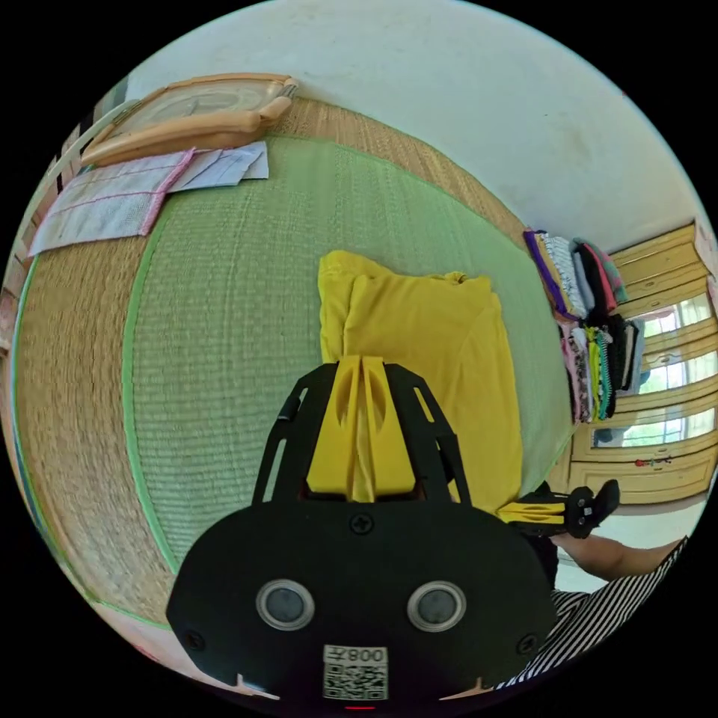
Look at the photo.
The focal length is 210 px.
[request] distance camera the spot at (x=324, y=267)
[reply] About 213 mm
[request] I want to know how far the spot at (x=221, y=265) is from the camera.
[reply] About 181 mm
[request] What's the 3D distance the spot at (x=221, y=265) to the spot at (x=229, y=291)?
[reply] About 34 mm
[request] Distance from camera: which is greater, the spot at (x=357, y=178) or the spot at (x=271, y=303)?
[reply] The spot at (x=357, y=178)
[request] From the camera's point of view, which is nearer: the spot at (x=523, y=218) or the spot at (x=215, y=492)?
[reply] The spot at (x=215, y=492)
